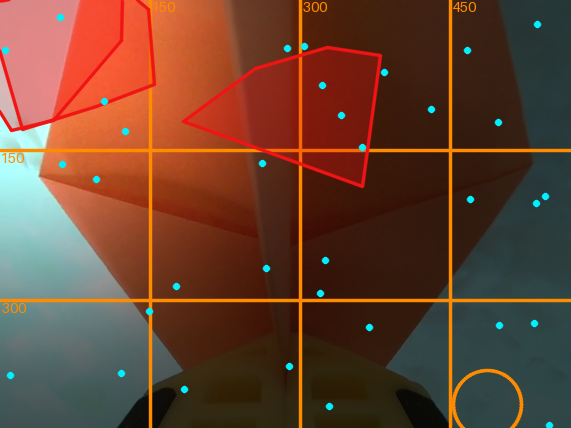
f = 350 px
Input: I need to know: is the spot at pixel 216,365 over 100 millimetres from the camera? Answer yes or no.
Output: no
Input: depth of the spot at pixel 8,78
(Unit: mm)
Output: Approximately 134 millimetres.
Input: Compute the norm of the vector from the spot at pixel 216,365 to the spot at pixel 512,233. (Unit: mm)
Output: The distance is about 122 millimetres.
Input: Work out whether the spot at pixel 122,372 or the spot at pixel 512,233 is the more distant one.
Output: The spot at pixel 122,372 is the farther one.
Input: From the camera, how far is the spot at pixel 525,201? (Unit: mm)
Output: The depth is 132 millimetres.
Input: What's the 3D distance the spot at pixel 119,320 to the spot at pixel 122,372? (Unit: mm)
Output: Close to 26 millimetres.
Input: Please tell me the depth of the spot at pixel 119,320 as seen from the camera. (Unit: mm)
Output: The depth is 152 millimetres.
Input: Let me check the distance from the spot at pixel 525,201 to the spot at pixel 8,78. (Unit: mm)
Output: Close to 204 millimetres.
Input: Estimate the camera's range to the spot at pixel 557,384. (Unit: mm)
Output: That's 146 millimetres.
